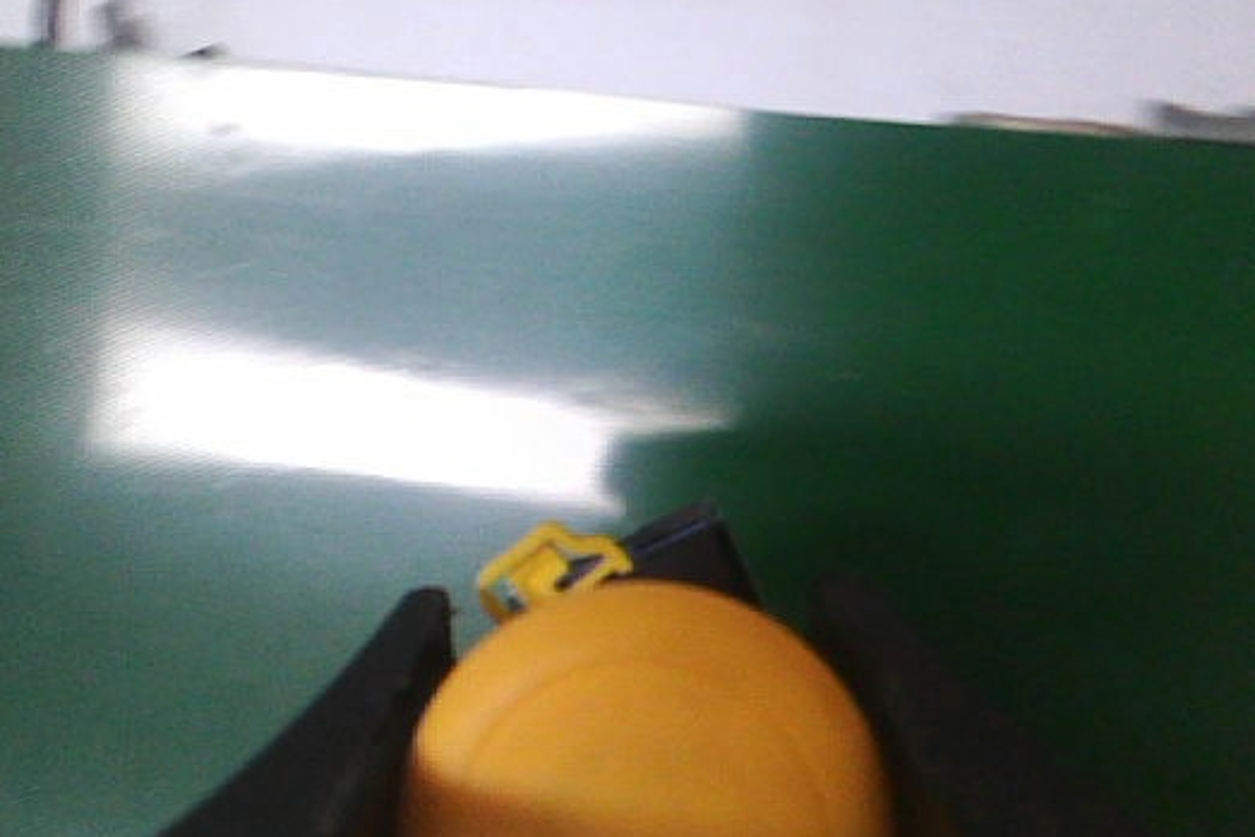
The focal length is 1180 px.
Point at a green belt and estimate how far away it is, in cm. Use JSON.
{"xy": [1066, 408], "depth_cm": 19.8}
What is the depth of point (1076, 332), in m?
0.20
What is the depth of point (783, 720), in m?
0.09
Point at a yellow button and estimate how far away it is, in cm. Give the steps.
Position in the image: (646, 778)
Opposite edges: (409, 769), (879, 769)
Apparent span = 879 − 409 = 470 px
Actual span ≈ 3.4 cm
Distance from the camera = focal length × actual span ÷ apparent span = 1180 × 3.4 ÷ 470 = 8.5 cm
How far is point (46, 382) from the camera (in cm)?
21.0
